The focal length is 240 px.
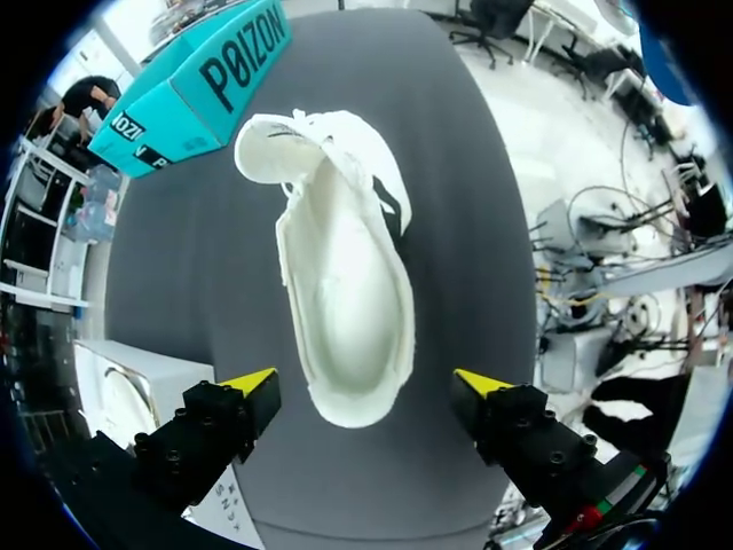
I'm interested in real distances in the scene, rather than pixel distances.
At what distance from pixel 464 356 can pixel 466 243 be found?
0.388 feet

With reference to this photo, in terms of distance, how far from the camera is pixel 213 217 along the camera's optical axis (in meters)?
0.258

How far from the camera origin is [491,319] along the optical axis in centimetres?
22.8

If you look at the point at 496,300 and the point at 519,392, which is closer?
the point at 519,392

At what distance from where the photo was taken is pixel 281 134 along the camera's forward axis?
3.86 inches

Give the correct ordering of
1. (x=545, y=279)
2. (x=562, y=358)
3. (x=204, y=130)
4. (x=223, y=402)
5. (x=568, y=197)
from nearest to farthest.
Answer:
(x=223, y=402), (x=204, y=130), (x=562, y=358), (x=545, y=279), (x=568, y=197)

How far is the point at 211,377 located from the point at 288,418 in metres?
0.103

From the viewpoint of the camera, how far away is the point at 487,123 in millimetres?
267

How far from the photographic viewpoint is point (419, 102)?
275 millimetres

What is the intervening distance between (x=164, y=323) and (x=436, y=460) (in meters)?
0.382

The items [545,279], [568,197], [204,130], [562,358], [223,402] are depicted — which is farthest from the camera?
[568,197]

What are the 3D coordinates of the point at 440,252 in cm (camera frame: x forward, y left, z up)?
(24.0, -7.4, 3.0)

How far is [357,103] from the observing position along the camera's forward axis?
0.277 meters

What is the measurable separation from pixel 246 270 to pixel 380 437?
0.229m

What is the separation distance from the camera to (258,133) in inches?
3.54

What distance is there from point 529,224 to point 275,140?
120.4 centimetres

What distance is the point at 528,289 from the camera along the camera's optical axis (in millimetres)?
231

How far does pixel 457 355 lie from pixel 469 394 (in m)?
0.152

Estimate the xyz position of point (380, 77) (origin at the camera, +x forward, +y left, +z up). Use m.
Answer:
(0.287, -0.020, 0.330)

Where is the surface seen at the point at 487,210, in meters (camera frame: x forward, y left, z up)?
(0.246, -0.136, 0.082)

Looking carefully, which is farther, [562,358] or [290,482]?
[562,358]

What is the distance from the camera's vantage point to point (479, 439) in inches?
2.73

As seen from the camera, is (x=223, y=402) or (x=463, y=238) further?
(x=463, y=238)
